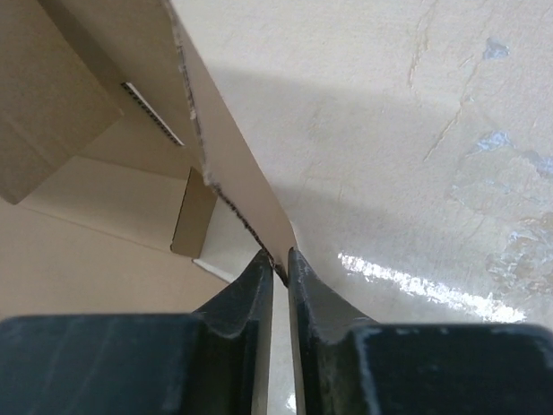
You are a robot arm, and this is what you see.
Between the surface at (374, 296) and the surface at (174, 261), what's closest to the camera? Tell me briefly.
The surface at (374, 296), I think.

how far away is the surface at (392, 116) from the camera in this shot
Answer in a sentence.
That's 25.4 centimetres.

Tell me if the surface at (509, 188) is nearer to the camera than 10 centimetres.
No.

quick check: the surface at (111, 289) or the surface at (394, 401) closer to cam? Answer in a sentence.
It looks like the surface at (394, 401) is nearer.

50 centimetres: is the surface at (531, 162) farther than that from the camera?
No.

